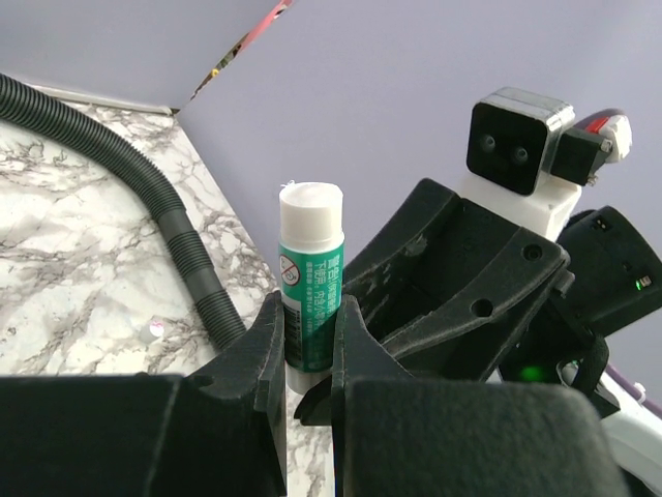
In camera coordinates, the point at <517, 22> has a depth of 24 in.
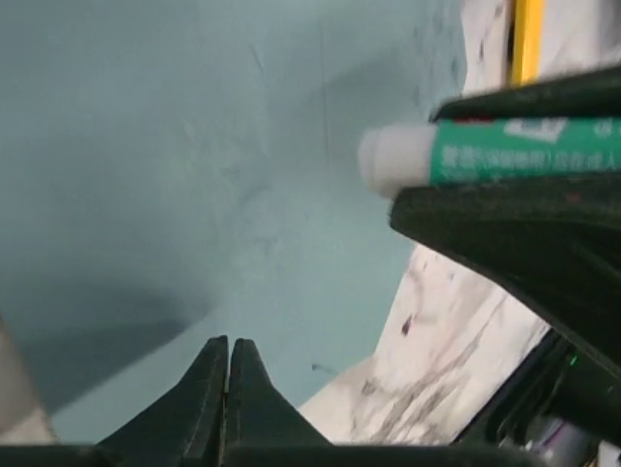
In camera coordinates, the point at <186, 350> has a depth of 7 in.
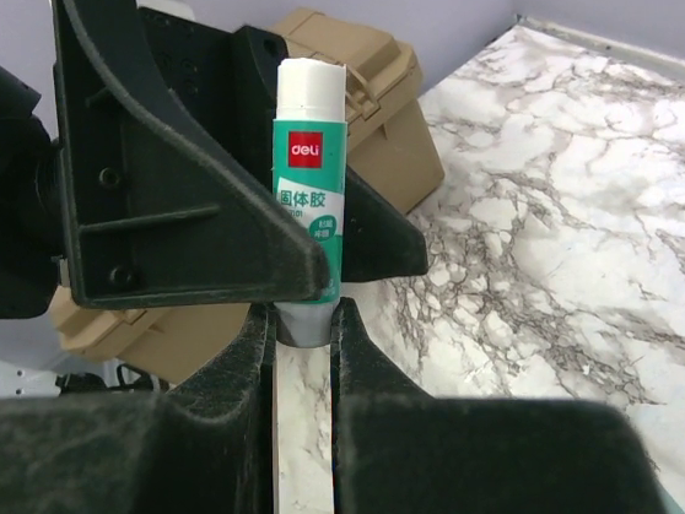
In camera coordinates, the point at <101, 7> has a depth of 5 in.
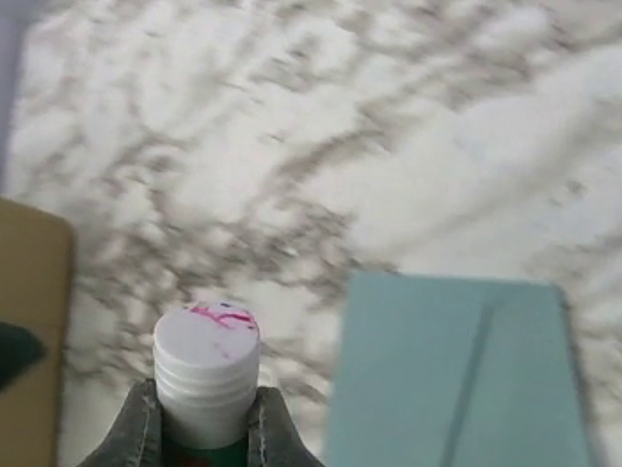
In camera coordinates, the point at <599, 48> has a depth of 15 in.
